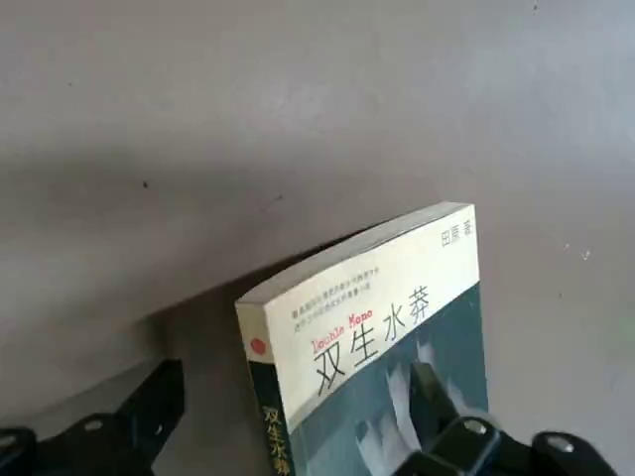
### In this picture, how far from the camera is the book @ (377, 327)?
Approximately 173 mm.

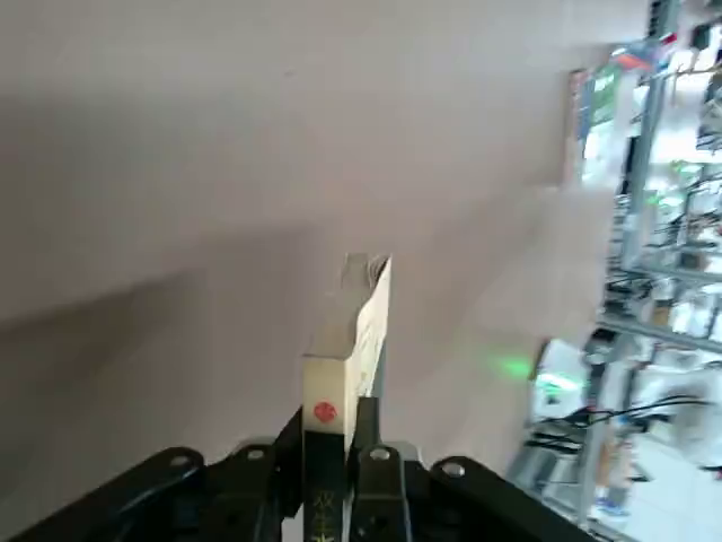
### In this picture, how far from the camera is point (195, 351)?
Approximately 318 mm.

